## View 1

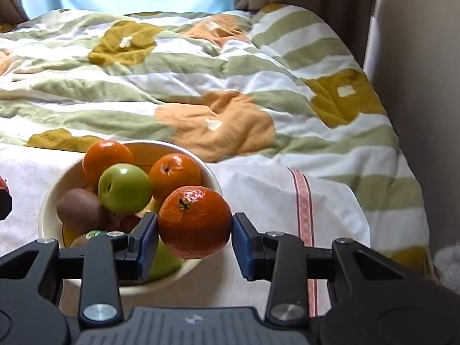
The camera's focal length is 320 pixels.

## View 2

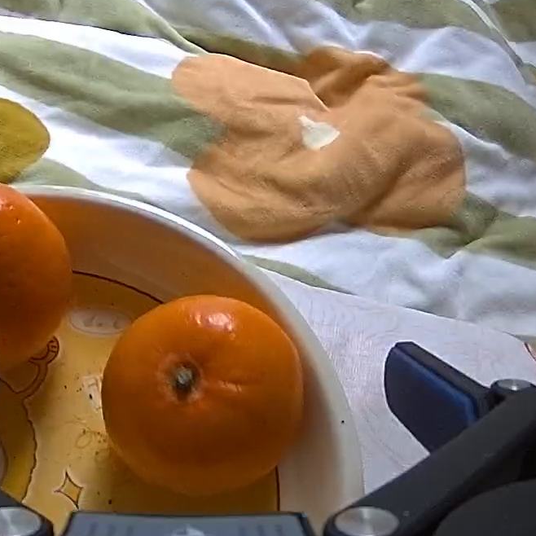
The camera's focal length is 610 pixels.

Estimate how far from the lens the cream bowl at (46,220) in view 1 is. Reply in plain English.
Depth: 12.5 in.
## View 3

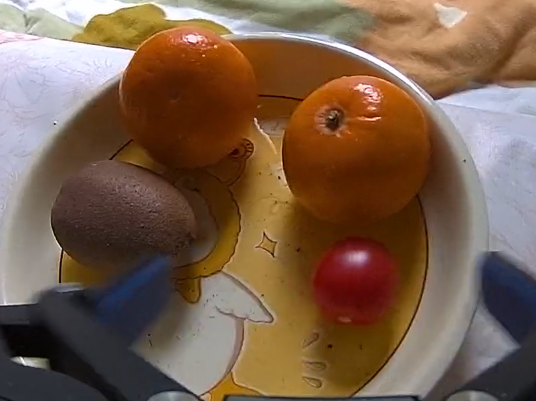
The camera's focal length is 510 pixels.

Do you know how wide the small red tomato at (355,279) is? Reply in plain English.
About 1.2 in.
